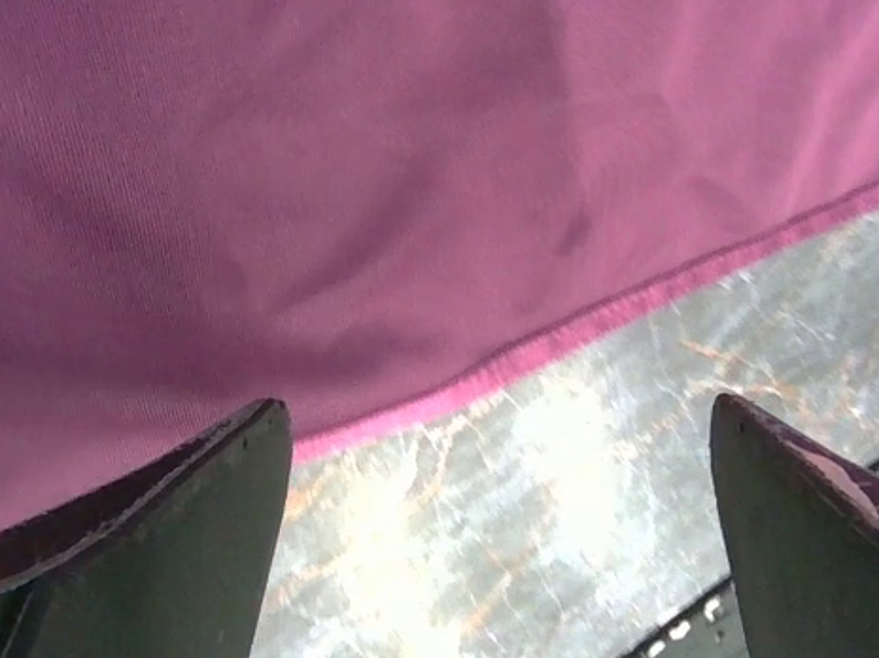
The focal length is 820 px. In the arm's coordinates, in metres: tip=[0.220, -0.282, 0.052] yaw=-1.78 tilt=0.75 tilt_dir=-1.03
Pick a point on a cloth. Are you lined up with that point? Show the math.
Cloth: pixel (184, 137)
Going straight down, the gripper lands at: (393, 341)
Error right in the picture ≈ -0.038 m
Error up in the picture ≈ 0.050 m
Picture right, in the arm's axes = (cos(yaw), sin(yaw)) = (cos(-1.78), sin(-1.78)) = (-0.208, -0.978)
Picture up, in the arm's axes = (-sin(yaw), cos(yaw)) = (0.978, -0.208)
Move = error right · picture right + error up · picture up = -0.038 · (-0.208, -0.978) + 0.050 · (0.978, -0.208) = (0.057, 0.027) m
Goal = tip + move = (0.220, -0.282) + (0.057, 0.027) = (0.277, -0.255) m
Distance to move = √(0.057² + 0.027²) = 0.063 m
Lined up (within 0.02 m)? 0.063 ≥ 0.02, so no
